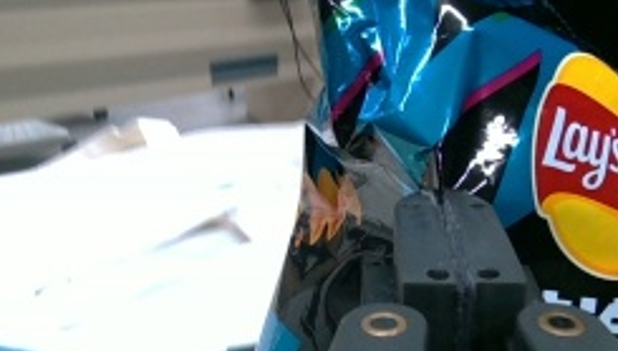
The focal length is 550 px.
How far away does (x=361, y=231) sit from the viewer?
0.418 ft

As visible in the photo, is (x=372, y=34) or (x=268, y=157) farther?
(x=268, y=157)

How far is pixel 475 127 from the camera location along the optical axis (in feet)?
0.40

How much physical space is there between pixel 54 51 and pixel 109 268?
1146 millimetres

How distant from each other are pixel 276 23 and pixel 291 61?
0.13 m

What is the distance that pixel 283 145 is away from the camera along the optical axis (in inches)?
18.09

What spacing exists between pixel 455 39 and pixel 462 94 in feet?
0.04

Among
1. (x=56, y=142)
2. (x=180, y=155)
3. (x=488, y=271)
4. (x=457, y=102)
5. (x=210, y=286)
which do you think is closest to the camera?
(x=488, y=271)

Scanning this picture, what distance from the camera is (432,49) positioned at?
124mm

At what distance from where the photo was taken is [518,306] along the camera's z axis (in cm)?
7.7

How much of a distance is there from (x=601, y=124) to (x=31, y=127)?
6.421 feet

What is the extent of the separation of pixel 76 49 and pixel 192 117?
2.866 ft

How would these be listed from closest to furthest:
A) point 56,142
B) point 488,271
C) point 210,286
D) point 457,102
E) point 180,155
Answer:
point 488,271 → point 457,102 → point 210,286 → point 180,155 → point 56,142

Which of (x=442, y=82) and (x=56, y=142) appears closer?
(x=442, y=82)

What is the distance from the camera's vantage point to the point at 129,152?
430 mm

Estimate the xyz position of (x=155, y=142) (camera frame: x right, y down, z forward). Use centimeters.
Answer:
(-11.4, -2.4, 43.3)

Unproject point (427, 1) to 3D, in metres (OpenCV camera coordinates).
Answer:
(0.028, -0.041, 0.127)

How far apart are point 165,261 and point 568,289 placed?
32.8 cm

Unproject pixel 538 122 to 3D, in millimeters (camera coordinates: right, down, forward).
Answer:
(55, -13, 126)

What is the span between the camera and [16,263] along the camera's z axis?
380mm

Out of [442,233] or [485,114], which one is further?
[485,114]

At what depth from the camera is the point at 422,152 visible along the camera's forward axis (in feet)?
0.40

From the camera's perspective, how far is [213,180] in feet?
1.42
